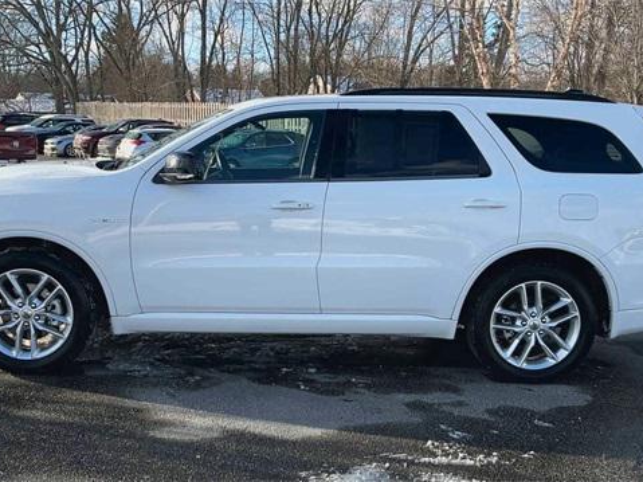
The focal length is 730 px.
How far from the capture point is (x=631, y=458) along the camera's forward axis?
3781 millimetres

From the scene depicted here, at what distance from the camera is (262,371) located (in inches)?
194

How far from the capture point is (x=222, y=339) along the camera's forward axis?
563 centimetres

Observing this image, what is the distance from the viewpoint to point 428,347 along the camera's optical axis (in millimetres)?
5603

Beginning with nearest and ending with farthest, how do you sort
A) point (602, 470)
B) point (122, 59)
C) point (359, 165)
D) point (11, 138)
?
point (602, 470), point (359, 165), point (11, 138), point (122, 59)

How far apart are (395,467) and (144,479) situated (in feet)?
3.92

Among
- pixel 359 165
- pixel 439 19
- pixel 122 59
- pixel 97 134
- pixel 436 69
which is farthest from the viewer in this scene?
pixel 122 59

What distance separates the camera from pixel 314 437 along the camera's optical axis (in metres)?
3.92

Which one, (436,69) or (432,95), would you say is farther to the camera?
(436,69)

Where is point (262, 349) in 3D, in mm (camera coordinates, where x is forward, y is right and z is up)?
(5385, -434, -798)

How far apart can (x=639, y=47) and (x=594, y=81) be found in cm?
286

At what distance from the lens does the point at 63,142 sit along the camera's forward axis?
28.7 metres

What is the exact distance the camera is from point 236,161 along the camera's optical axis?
464 cm

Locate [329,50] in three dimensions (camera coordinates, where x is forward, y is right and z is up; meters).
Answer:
(42.95, 0.47, 11.14)

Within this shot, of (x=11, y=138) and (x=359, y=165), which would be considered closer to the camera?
(x=359, y=165)

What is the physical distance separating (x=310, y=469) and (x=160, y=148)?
229 cm

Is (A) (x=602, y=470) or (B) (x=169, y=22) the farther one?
(B) (x=169, y=22)

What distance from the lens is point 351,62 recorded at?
44.5 m

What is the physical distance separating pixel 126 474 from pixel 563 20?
784 inches

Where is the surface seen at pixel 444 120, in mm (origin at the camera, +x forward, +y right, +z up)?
(4743, 795, 778)

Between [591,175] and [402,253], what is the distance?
4.31ft

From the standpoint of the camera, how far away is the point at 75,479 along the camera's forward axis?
3377 millimetres

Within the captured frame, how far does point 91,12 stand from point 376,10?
63.6ft
